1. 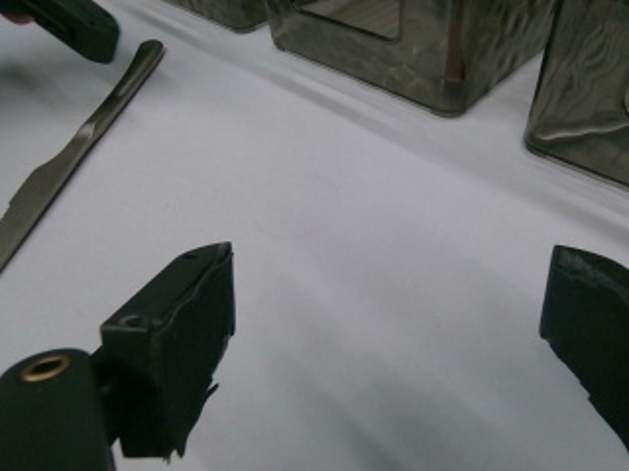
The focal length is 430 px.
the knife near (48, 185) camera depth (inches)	8.6
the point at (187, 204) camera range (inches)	7.8
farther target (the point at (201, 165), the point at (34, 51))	point at (34, 51)
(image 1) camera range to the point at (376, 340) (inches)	5.5
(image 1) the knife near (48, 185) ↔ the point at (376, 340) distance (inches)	7.1
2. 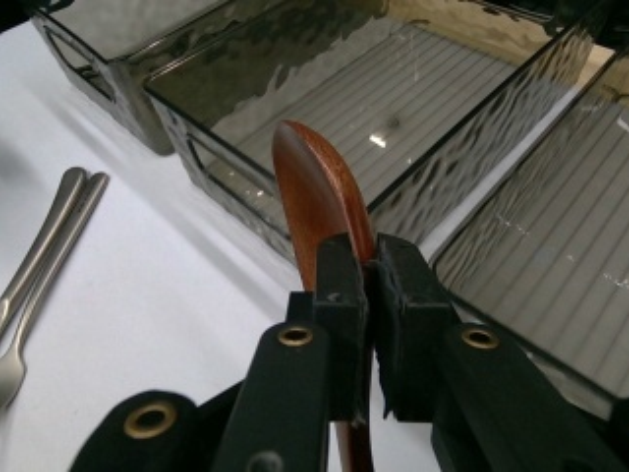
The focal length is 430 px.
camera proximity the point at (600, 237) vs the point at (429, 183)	point at (429, 183)
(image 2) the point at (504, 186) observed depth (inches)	6.6
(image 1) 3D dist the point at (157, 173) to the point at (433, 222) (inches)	5.4
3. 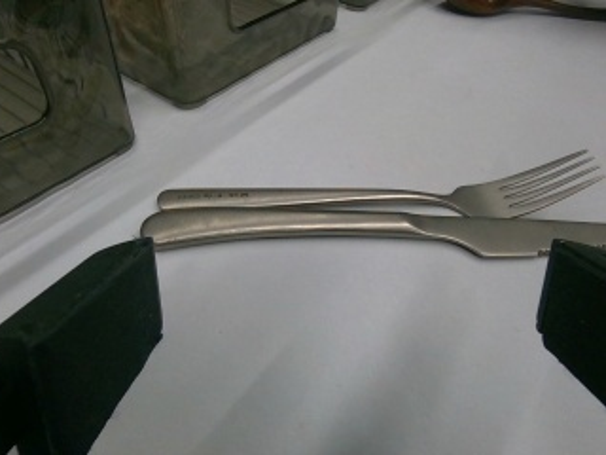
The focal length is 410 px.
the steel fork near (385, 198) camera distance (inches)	7.4
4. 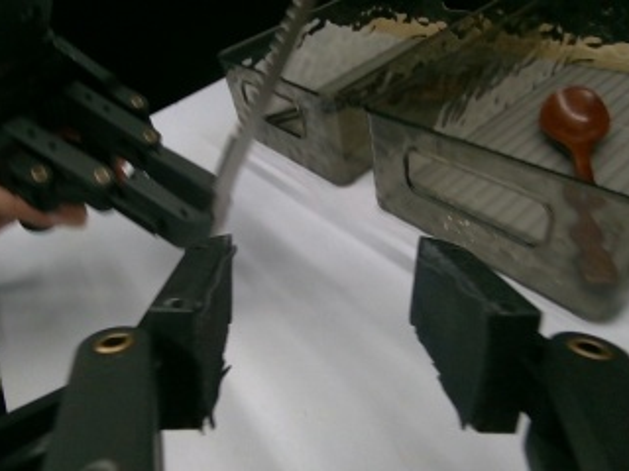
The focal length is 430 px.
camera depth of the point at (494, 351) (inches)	2.9
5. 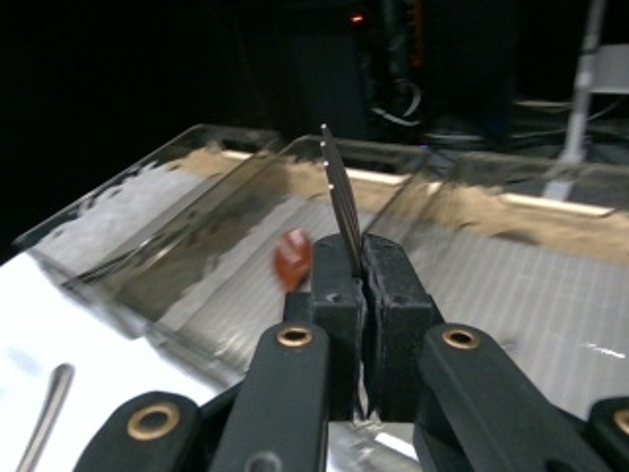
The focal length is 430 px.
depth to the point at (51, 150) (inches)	30.7
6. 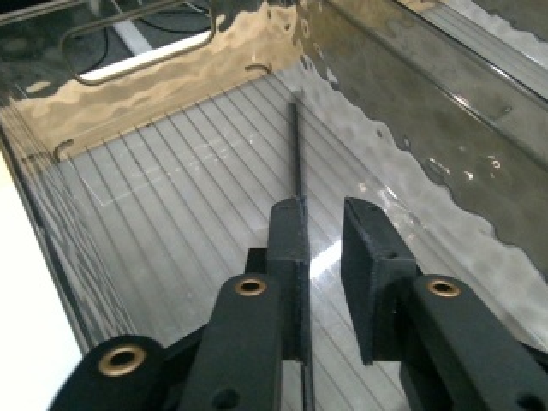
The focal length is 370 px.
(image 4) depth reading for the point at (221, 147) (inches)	16.0
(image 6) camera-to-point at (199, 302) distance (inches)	7.1
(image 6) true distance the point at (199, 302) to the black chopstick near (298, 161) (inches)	3.8
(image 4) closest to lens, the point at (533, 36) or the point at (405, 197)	point at (405, 197)
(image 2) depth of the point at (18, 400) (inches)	8.5
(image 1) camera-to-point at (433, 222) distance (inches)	6.6
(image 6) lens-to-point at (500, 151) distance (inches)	5.5
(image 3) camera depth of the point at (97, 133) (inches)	7.1
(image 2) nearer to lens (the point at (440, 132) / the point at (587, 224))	point at (587, 224)
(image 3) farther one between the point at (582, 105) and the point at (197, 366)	point at (582, 105)
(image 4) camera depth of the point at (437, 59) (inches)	12.2
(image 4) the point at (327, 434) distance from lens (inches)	7.7
